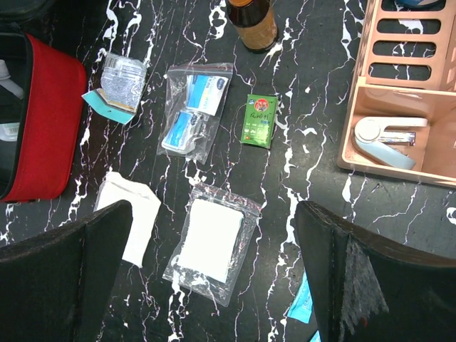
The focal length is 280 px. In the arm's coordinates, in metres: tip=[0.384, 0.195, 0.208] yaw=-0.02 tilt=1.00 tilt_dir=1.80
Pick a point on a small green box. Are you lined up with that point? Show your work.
Small green box: at (261, 107)
Spot straight below the gripper: (275, 199)
Gap right in the image ≈ -0.009 m
Gap up in the image ≈ 0.103 m
Image right, in the arm's axes = (cos(yaw), sin(yaw)) = (cos(-0.02), sin(-0.02)) = (1.000, -0.020)
Image up, in the arm's axes = (-sin(yaw), cos(yaw)) = (0.020, 1.000)
Move = gap right × image right + gap up × image up = -0.009 × (1.000, -0.020) + 0.103 × (0.020, 1.000) = (-0.007, 0.103) m
Target = tip + move = (0.384, 0.195) + (-0.007, 0.103) = (0.377, 0.298) m
Distance to move = √((-0.007)² + 0.103²) = 0.103 m
Lined up (within 0.02 m)? 0.103 ≥ 0.02, so no
